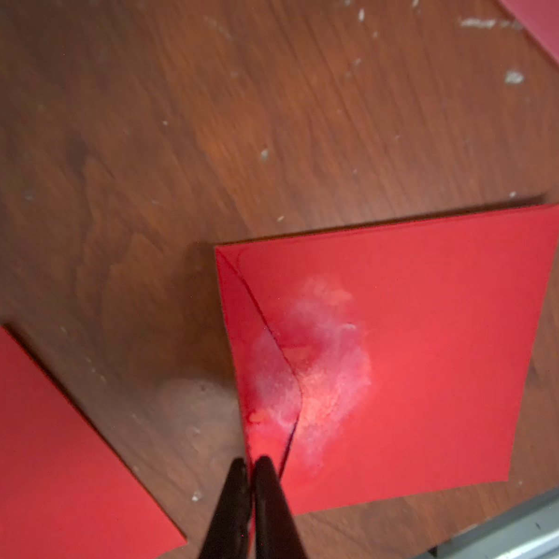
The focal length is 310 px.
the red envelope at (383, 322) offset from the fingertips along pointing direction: 28 mm
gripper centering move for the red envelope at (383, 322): right: 44 mm / up: 29 mm
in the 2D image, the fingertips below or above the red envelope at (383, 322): below
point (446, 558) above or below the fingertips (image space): below
